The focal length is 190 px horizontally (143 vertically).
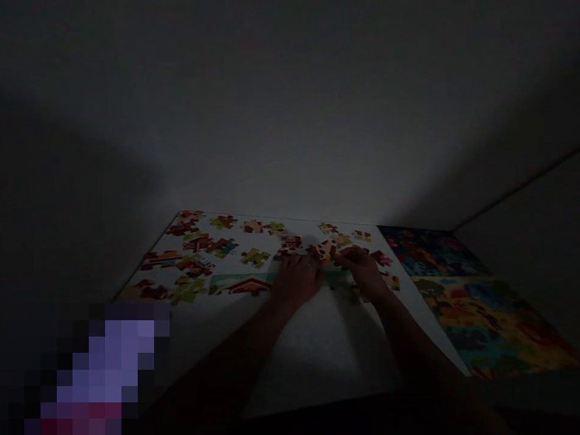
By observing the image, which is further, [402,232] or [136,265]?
[402,232]

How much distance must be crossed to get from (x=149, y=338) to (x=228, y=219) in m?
0.33

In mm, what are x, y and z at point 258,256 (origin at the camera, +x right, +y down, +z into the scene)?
(-68, 116, 429)

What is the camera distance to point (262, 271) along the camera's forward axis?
40.0 centimetres

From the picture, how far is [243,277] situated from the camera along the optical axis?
38.4 cm

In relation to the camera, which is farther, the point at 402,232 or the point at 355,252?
the point at 402,232

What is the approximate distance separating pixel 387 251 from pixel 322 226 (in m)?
0.21

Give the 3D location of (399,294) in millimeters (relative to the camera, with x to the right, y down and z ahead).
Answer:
(243, 229, 394)

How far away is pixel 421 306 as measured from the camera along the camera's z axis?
38.0cm

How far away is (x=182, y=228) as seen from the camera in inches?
18.51

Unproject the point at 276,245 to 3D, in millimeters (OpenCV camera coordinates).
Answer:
(-31, 91, 466)

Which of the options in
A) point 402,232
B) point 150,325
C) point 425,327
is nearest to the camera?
point 150,325

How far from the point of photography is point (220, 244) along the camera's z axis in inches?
17.47

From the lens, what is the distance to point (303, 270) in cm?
38.0

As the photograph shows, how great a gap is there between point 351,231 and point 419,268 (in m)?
0.22

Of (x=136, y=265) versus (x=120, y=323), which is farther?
(x=136, y=265)

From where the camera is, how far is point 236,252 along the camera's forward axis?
430mm

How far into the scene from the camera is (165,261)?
15.41 inches

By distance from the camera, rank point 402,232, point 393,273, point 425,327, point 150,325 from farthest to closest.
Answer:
point 402,232
point 393,273
point 425,327
point 150,325

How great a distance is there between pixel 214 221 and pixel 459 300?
655 millimetres

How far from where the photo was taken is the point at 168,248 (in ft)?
1.38

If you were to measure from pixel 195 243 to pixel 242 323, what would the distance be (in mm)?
241

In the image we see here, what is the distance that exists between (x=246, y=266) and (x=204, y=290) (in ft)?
0.29
